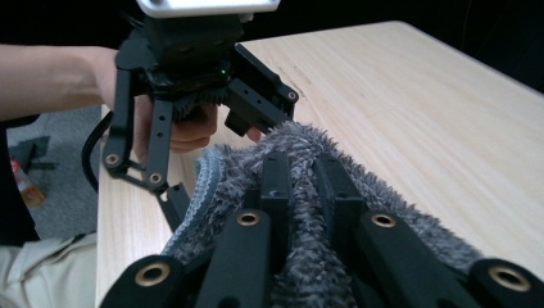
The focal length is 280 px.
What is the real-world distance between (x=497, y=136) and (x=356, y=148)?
0.185 m

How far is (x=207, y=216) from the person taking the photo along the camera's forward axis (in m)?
0.088

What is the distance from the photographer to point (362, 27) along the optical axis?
1.927 feet

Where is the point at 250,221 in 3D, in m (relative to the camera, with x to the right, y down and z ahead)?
(-0.005, 0.017, 0.068)

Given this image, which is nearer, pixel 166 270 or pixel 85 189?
pixel 166 270

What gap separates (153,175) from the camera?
14.4cm

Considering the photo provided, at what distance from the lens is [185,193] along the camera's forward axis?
0.475ft

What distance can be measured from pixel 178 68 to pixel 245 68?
44 millimetres

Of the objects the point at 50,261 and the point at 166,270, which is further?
the point at 50,261

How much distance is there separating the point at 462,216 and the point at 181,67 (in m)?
0.275

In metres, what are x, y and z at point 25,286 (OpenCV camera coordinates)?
(-0.257, 0.138, 0.289)

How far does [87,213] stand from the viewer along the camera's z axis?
1038 millimetres

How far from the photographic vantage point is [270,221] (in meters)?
0.067

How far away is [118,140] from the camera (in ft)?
0.468

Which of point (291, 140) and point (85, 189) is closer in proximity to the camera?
point (291, 140)

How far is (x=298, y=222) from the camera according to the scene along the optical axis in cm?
8.3

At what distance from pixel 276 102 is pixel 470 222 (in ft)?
0.707

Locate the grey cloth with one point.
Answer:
[385,205]
